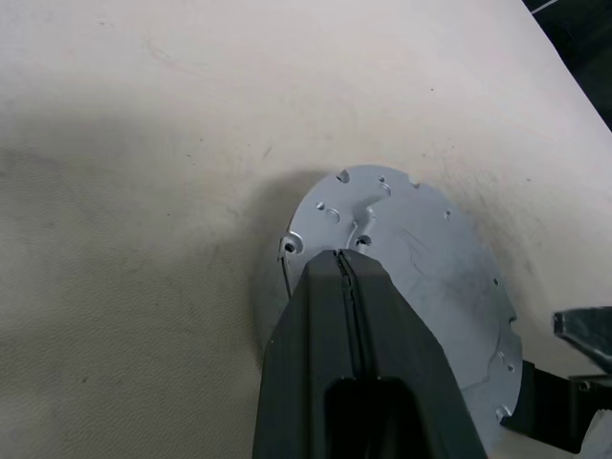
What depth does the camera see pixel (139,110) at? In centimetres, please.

13.3 centimetres.

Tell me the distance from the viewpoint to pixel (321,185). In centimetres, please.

12.3 centimetres.

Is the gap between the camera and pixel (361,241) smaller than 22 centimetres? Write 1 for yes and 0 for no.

1

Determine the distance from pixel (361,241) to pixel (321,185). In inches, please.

0.9 inches.

